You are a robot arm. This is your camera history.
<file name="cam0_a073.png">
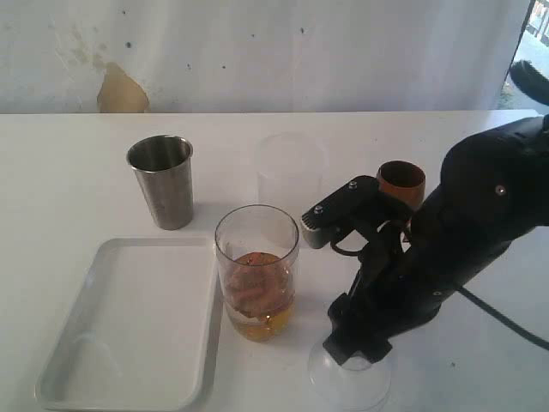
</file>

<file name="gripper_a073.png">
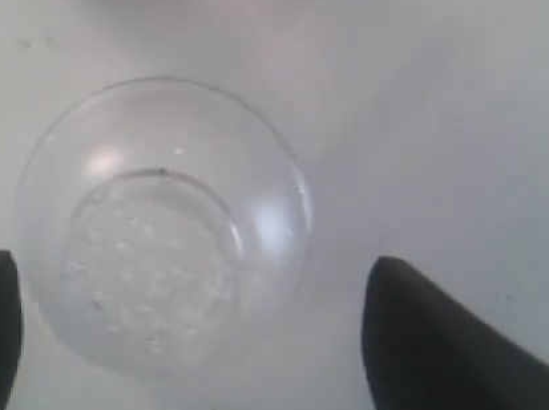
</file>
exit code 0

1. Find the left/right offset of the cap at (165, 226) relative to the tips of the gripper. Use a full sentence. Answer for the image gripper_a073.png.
The left/right displacement of the cap at (165, 226) relative to the tool tip is 7mm left.
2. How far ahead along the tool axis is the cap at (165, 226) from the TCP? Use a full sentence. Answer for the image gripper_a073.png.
Along the tool axis, the cap at (165, 226) sits beyond the tool tip by 89mm.
